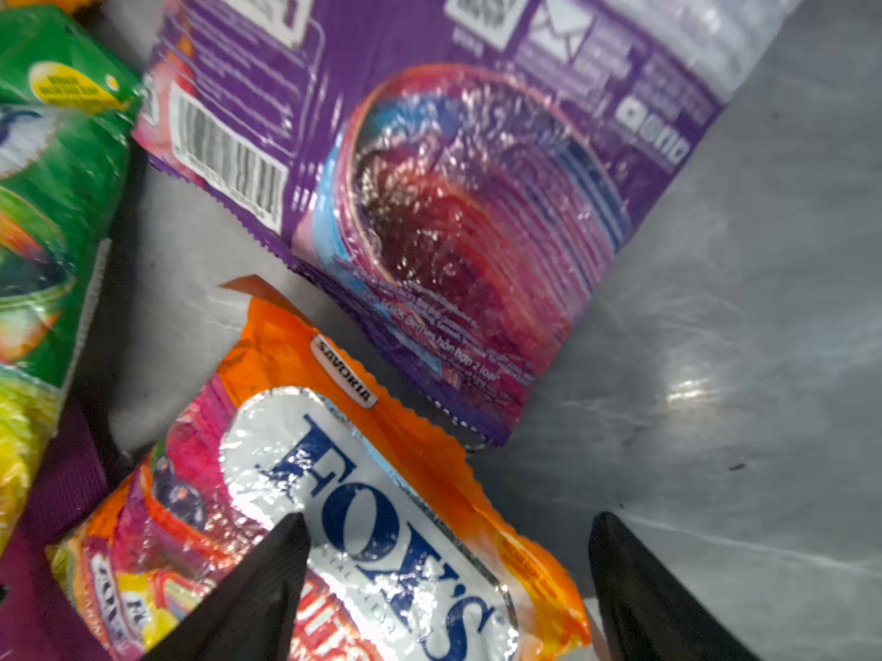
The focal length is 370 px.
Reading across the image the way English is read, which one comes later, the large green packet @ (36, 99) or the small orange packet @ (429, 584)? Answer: The small orange packet
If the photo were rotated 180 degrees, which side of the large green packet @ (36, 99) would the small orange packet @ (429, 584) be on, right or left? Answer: Left
